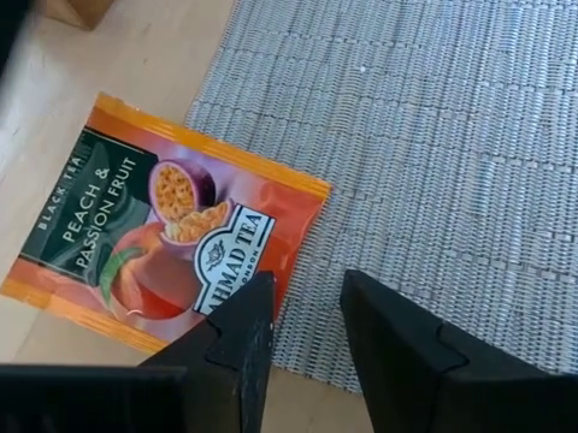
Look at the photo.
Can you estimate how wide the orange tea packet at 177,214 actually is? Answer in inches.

About 2.8 in.

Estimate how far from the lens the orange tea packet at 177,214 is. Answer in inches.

About 4.3 in.

